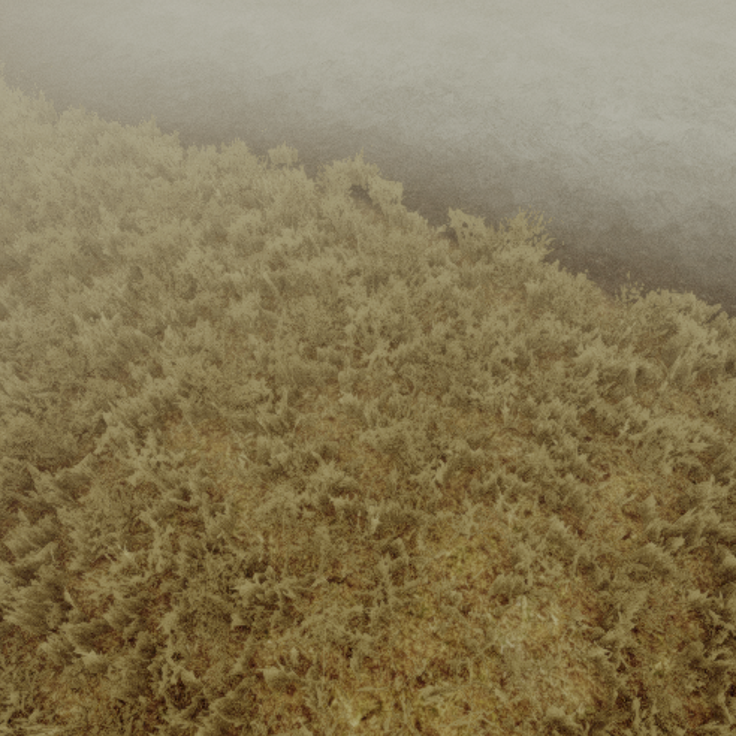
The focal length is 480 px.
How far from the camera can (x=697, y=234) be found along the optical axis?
6286 mm

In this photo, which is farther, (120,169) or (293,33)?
(293,33)

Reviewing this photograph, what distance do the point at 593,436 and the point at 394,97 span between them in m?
7.66

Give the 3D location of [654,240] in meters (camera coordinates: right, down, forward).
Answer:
(3.83, -1.69, 6.25)

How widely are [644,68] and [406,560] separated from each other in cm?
1110

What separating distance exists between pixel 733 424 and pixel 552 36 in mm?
10396

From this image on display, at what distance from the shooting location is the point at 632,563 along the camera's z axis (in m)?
3.43

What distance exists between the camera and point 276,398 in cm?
475

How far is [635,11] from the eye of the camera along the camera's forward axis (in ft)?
38.6

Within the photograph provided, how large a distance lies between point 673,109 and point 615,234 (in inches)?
165

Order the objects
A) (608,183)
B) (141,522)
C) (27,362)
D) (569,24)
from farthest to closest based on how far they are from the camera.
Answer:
(569,24), (608,183), (27,362), (141,522)

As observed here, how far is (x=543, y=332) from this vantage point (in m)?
5.10

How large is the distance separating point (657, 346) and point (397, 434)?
3.06 meters

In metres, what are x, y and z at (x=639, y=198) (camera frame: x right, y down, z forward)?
(3.98, -2.45, 6.90)

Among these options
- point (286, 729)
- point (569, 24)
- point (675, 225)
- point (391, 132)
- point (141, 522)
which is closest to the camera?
point (286, 729)

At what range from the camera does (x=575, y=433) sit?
4214 mm

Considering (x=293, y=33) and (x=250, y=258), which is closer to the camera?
(x=250, y=258)

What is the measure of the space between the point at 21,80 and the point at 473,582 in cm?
1248

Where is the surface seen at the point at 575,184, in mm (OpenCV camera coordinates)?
(3135, -2722, 7199)

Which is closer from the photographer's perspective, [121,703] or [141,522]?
[121,703]

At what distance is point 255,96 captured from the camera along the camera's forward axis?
31.4ft

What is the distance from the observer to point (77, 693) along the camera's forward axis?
310 cm

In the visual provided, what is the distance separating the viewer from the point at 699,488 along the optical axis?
3739 millimetres
